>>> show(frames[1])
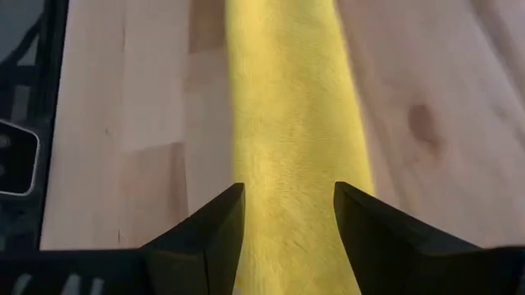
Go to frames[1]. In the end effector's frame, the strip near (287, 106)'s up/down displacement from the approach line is 19 millimeters up.
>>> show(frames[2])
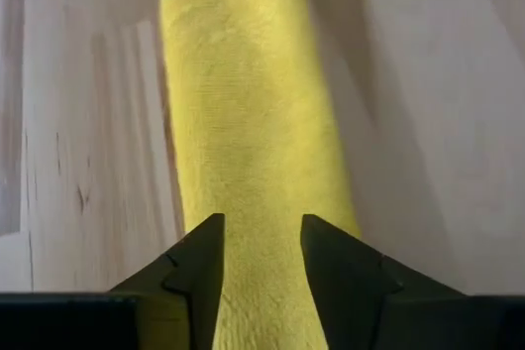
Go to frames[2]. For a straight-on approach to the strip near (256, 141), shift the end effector 2 millimeters left and 16 millimeters up.
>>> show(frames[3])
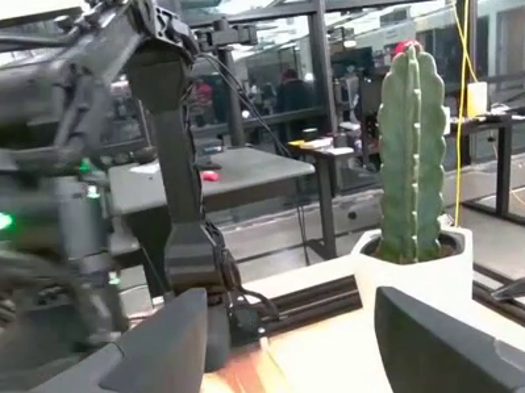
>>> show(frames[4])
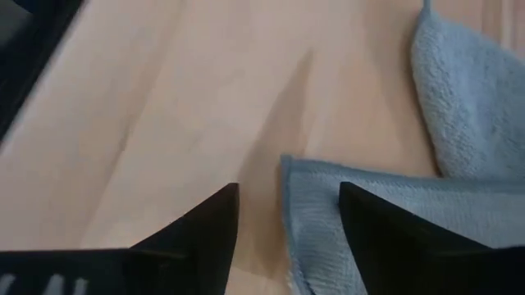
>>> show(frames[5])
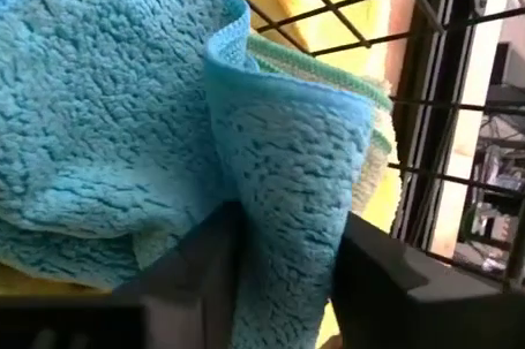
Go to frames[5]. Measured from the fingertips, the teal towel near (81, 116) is 62 millimeters away.
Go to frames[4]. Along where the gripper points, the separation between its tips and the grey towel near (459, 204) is 11 millimeters.
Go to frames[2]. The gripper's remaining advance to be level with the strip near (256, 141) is 58 millimeters.
